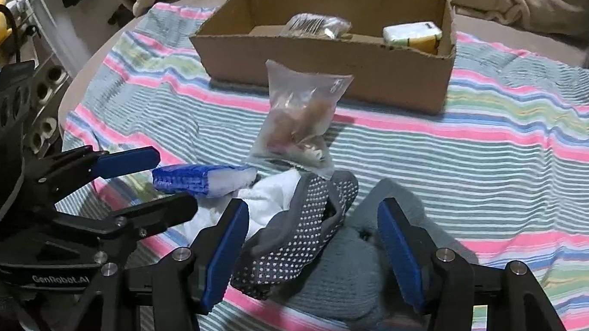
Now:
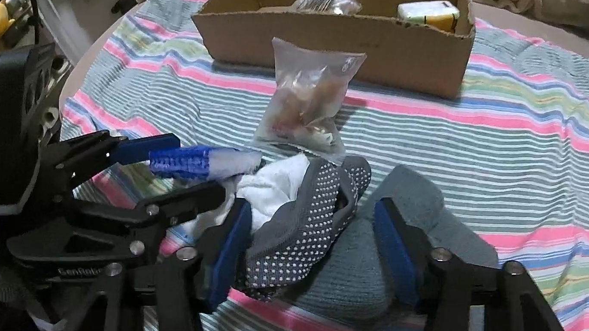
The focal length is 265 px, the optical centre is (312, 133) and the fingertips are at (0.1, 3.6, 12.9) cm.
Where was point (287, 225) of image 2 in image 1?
[280, 230]
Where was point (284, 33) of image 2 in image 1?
[277, 55]
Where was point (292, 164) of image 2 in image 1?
[285, 178]
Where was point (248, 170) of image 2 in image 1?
[244, 185]
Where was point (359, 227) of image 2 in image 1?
[346, 234]
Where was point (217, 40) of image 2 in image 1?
[214, 59]
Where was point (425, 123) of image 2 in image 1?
[409, 139]
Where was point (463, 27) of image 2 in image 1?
[445, 47]
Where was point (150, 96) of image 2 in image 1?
[150, 112]
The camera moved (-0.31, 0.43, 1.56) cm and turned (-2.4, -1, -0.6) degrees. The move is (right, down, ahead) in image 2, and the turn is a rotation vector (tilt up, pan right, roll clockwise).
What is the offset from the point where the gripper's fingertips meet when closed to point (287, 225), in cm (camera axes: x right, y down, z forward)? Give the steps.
In image 1: (280, 230)
Lens distortion: small
With the camera's turn undone = (280, 230) rotated by (2.4, 1, 0.6) degrees = (284, 217)
Disparity in y = 217 − 225 = -8 px, too small to triangulate
Depth by eye ≈ 11.7 cm
Right of the camera ≈ -1.2 cm
Down from the camera ≈ 4.2 cm
From the fingertips = (right, down, depth) − fingertips = (-1.2, 4.2, 11.7) − (0.1, 3.6, 12.9) = (-1.3, 0.6, -1.2) cm
Would closing now pinch that exact spot? yes
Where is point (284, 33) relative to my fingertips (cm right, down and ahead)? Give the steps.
In image 1: (277, 55)
Lens distortion: too large to triangulate
Depth by eye ≈ 20.7 cm
Right of the camera ≈ -2.3 cm
Down from the camera ≈ -8.3 cm
From the fingertips = (right, down, depth) − fingertips = (-2.3, -8.3, 20.7) − (0.1, 3.6, 12.9) = (-2.4, -11.9, 7.8) cm
Would closing now pinch that exact spot? no
